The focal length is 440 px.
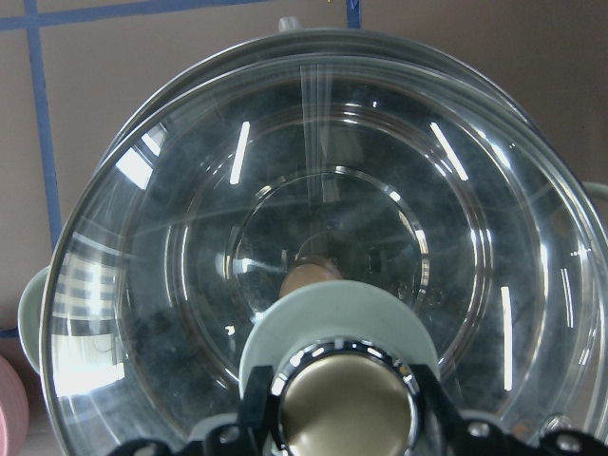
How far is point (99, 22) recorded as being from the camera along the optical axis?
0.328m

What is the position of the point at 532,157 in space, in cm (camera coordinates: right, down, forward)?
(9.5, -2.9, 18.6)

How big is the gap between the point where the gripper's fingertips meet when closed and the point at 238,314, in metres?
0.140

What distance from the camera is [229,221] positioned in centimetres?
27.5

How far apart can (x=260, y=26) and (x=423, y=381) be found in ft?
0.908

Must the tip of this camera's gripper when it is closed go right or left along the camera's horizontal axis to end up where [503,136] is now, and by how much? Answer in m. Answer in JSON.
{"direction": "right", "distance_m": 0.073}

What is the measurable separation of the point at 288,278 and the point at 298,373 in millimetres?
153

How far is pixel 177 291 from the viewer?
0.874ft

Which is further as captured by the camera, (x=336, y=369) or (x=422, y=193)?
(x=422, y=193)

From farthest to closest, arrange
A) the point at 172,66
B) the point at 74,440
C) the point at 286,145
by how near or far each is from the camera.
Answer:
the point at 172,66 → the point at 286,145 → the point at 74,440

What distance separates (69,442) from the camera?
187 mm

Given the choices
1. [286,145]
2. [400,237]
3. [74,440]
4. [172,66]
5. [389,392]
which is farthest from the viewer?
[172,66]

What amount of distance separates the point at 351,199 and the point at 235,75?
0.372ft

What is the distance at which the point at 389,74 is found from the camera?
0.197 metres

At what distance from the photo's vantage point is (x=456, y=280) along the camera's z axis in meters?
0.270

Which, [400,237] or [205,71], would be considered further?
[400,237]

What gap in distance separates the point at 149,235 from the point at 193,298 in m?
0.055

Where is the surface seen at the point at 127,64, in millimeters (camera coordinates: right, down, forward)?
(-137, -121, 329)

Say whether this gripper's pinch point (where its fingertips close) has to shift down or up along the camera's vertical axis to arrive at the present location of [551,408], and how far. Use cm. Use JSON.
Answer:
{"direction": "down", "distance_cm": 2.5}

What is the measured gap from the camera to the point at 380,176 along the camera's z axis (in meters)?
0.266

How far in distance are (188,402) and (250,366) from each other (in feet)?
0.377

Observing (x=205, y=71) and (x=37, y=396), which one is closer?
(x=205, y=71)

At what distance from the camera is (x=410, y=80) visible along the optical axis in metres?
0.194

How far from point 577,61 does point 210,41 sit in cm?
26.5

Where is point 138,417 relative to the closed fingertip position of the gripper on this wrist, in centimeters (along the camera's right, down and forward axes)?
(-9.5, 3.5, 5.6)

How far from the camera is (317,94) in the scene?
22.2cm

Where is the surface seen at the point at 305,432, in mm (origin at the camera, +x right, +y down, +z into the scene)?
(-1, 61, 128)
